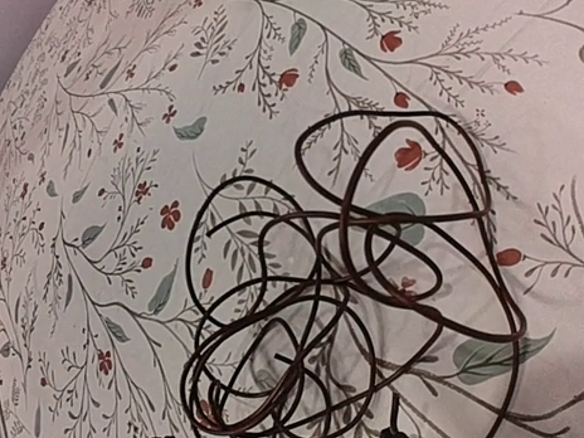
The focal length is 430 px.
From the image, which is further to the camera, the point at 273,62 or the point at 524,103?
the point at 273,62

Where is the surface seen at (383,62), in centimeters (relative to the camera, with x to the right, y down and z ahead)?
(3.9, -6.6, 17.1)

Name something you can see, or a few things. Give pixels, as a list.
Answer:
- tangled cables [344,302]

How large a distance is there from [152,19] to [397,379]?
31.1cm

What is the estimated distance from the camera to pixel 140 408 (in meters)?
0.20

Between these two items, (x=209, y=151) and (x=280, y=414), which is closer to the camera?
(x=280, y=414)

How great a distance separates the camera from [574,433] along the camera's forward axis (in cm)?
9.7

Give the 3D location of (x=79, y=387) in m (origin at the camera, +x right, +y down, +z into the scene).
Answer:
(-0.134, 0.106, 0.234)

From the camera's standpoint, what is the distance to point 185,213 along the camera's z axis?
0.706 feet

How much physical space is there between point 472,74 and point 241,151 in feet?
0.37

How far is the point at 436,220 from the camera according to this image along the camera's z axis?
14.1 centimetres

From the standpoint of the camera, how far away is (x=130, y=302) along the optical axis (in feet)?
0.73

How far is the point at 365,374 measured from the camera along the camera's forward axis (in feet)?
0.46

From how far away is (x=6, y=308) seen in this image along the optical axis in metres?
0.34

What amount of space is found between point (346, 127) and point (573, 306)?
11.0 cm

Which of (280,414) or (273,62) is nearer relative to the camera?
(280,414)

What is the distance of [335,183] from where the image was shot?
0.554 ft

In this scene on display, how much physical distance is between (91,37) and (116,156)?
200mm
